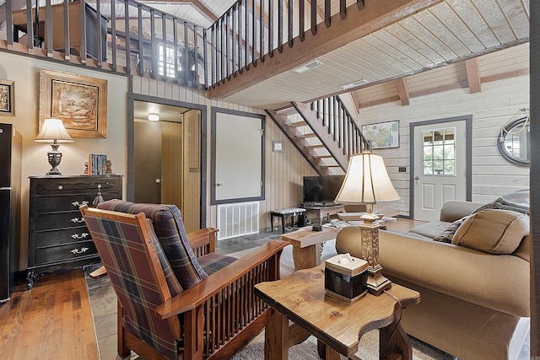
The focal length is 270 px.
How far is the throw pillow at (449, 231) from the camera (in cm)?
191.1
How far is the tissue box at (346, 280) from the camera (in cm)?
117.6
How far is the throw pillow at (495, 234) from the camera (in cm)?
137.3
